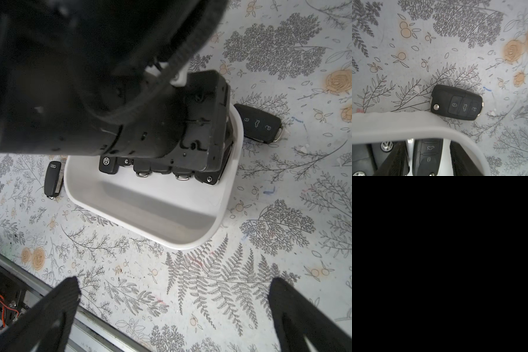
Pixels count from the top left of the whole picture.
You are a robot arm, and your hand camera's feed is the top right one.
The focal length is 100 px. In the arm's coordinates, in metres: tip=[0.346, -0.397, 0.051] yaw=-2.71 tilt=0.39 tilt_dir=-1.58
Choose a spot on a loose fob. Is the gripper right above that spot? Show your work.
Loose fob: at (456, 103)
Where the gripper would land: (421, 126)
Offset right in the picture ≈ 0.038 m
Offset up in the picture ≈ 0.032 m
Picture right, in the arm's axes = (cos(yaw), sin(yaw)) = (cos(-2.71), sin(-2.71)) = (-0.908, -0.418)
Picture up, in the arm's axes = (-sin(yaw), cos(yaw)) = (0.418, -0.908)
Move = offset right * picture right + offset up * picture up = 0.038 * (-0.908, -0.418) + 0.032 * (0.418, -0.908) = (-0.021, -0.045) m
Target = tip + move = (0.346, -0.397) + (-0.021, -0.045) = (0.325, -0.442) m
Distance to move = sqrt((-0.021)^2 + (-0.045)^2) = 0.050 m
Lined up (within 0.02 m)? 0.050 >= 0.02, so no
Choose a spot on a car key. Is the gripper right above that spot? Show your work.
Car key: at (428, 158)
Where the gripper would land: (421, 126)
Offset right in the picture ≈ 0.005 m
Offset up in the picture ≈ -0.030 m
Picture right, in the arm's axes = (cos(yaw), sin(yaw)) = (cos(-2.71), sin(-2.71)) = (-0.908, -0.418)
Picture up, in the arm's axes = (-sin(yaw), cos(yaw)) = (0.418, -0.908)
Move = offset right * picture right + offset up * picture up = 0.005 * (-0.908, -0.418) + (-0.030) * (0.418, -0.908) = (-0.017, 0.025) m
Target = tip + move = (0.346, -0.397) + (-0.017, 0.025) = (0.329, -0.372) m
Distance to move = sqrt((-0.017)^2 + 0.025^2) = 0.030 m
Lined up (within 0.02 m)? 0.030 >= 0.02, so no
